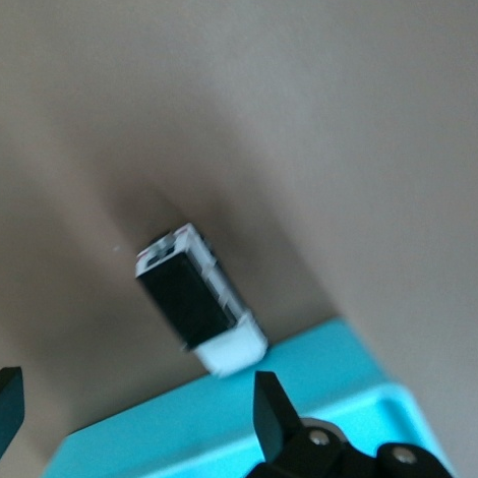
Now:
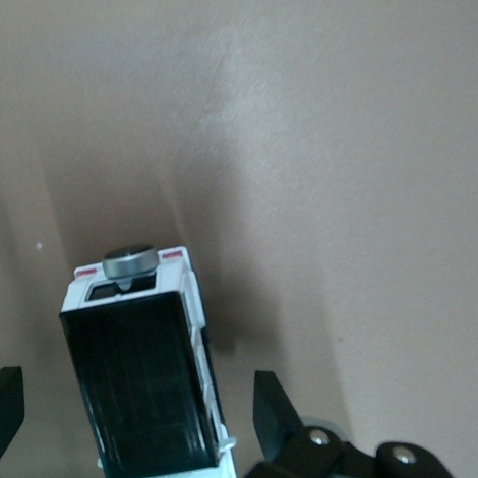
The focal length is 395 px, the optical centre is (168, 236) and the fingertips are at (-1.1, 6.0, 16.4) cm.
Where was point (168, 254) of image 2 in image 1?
[180, 231]
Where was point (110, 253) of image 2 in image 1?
[151, 241]
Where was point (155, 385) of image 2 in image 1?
[189, 298]
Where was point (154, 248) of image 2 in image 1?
[172, 230]
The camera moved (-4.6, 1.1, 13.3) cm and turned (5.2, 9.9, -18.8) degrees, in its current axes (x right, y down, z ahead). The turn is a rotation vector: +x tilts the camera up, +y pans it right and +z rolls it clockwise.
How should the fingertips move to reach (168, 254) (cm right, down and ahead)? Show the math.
Same point in image 1: (180, 231)
Lens distortion: small
Corrected for the turn = (180, 231) rotated by (-5.2, -9.9, 18.8) degrees = (108, 259)
Shift in x = 108 - 168 = -60 px
Pixels from centre = 108 - 168 = -60 px
Depth = (focal length * move right - pixels from centre * move ahead) / shift = (395 * (-4.6) - (-60) * 13.3) / (-60) = (-1817 - (-798)) / (-60) = -1019 / (-60) = 17.0 cm
Right of the camera = (x - centre x) * depth / focal length = (168 - 168) * 17.0 / 395 = 0.0 cm
Down from the camera = (y - centre y) * depth / focal length = (254 - 236) * 17.0 / 395 = 0.8 cm
Offset = (right, down, depth) - fingertips = (0.0, 0.8, 17.0) - (-1.1, 6.0, 16.4) = (1.1, -5.2, 0.6) cm
Between the fingers? no
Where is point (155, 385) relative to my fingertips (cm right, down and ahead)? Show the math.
Same point in image 1: (189, 298)
Lens distortion: small
Corrected for the turn = (189, 298) rotated by (-5.2, -9.9, 18.8) degrees = (94, 328)
Shift in x = 94 - 155 = -61 px
Pixels from centre = 94 - 168 = -74 px
Depth = (focal length * move right - pixels from centre * move ahead) / shift = (395 * (-4.6) - (-74) * 13.3) / (-61) = (-1817 - (-984.2)) / (-61) = -832.8 / (-61) = 13.7 cm
Right of the camera = (x - centre x) * depth / focal length = (155 - 168) * 13.7 / 395 = -0.5 cm
Down from the camera = (y - centre y) * depth / focal length = (385 - 236) * 13.7 / 395 = 5.2 cm
Offset = (right, down, depth) - fingertips = (-0.5, 5.2, 13.7) - (-1.1, 6.0, 16.4) = (0.6, -0.8, -2.7) cm
Between the fingers? maybe
